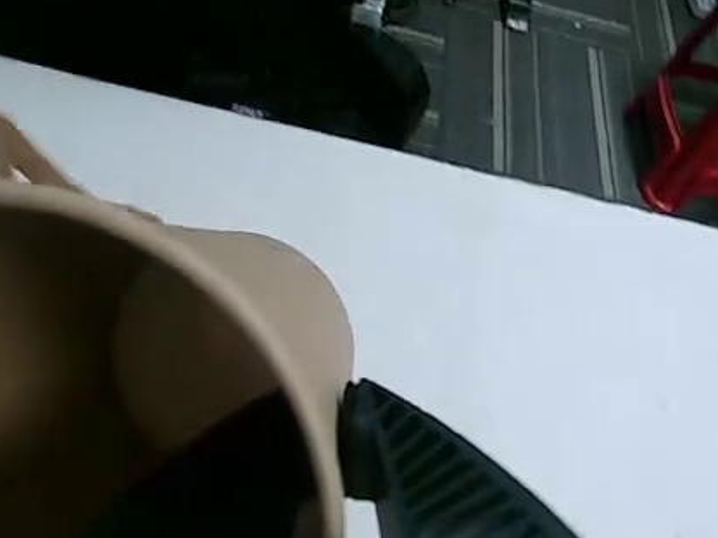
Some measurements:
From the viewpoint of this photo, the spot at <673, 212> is 65 inches away.
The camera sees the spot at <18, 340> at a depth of 6 inches.
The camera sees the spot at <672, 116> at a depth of 65 inches.
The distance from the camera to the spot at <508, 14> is 74 inches.
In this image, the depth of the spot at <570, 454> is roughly 17 inches.
